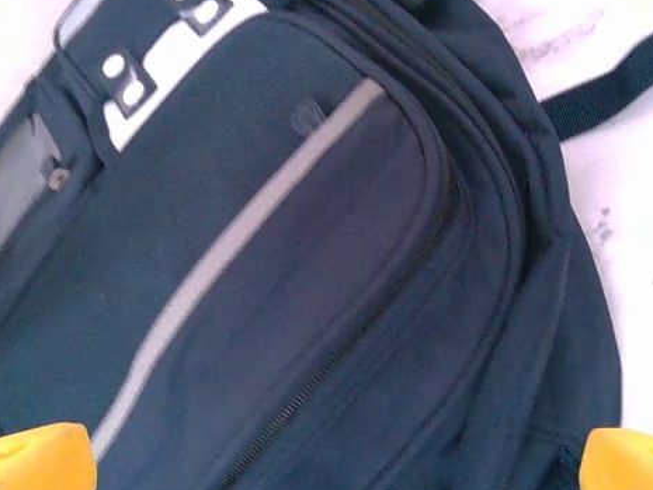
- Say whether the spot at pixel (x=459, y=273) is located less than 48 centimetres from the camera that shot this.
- yes
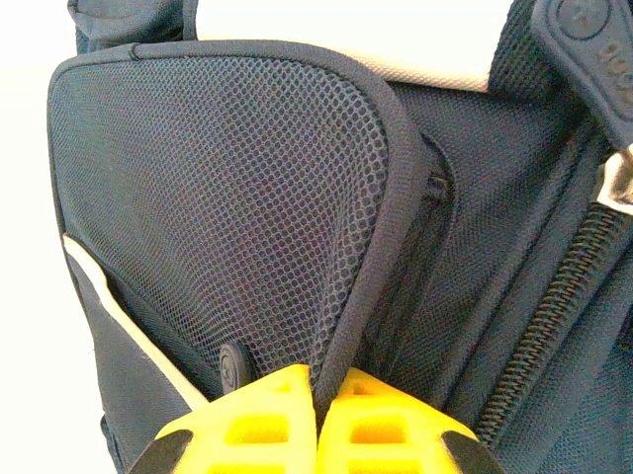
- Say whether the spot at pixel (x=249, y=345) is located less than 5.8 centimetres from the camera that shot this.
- no
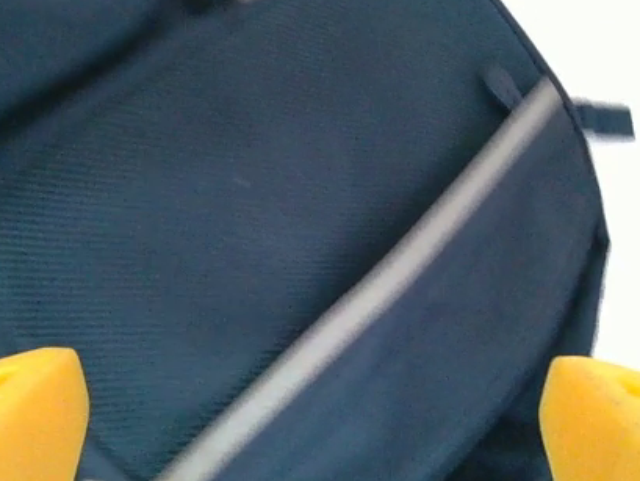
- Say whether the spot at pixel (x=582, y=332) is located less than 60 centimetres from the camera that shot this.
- yes
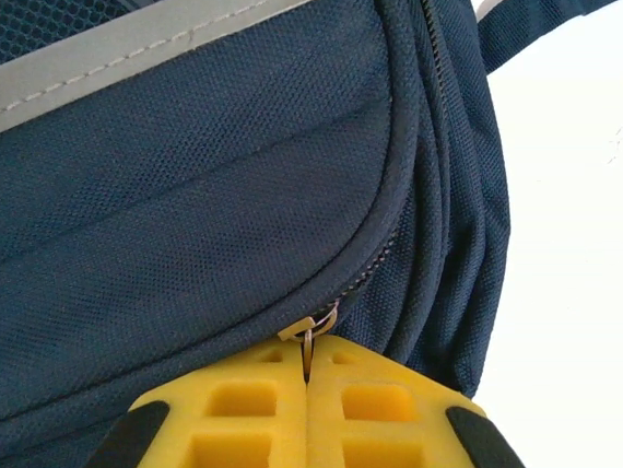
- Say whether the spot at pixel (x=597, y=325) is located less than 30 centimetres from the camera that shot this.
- yes
